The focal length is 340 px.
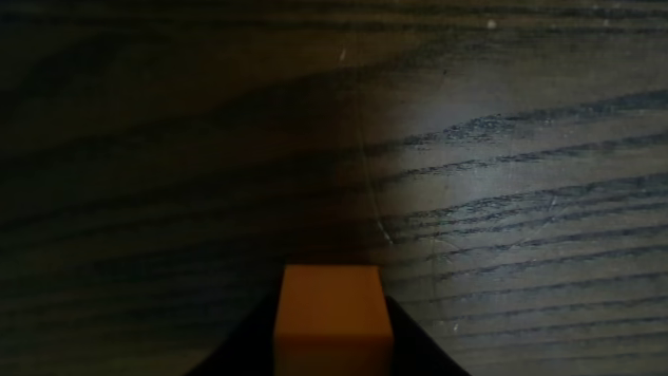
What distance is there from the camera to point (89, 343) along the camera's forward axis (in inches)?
4.06

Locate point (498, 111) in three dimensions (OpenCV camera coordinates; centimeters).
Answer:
(3.9, -1.8, 8.2)

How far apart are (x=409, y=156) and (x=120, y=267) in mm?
85

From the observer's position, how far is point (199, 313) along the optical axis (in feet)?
0.328

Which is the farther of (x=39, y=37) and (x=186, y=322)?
(x=186, y=322)

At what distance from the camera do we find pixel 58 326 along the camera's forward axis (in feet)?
0.330

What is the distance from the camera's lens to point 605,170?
0.088m

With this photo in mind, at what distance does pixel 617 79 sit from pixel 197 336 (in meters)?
0.131

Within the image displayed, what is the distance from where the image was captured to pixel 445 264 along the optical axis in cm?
9.7

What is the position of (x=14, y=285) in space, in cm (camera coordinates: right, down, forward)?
(-9.2, 2.8, 9.5)

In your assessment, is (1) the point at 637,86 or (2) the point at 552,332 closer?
(1) the point at 637,86

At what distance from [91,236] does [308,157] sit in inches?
2.49

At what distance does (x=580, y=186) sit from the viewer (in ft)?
0.294

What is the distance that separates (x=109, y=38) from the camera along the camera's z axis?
74 mm

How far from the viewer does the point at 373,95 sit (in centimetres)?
8.0

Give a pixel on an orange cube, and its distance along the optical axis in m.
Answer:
(332,303), 0.082 m

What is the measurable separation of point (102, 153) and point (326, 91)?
57 mm
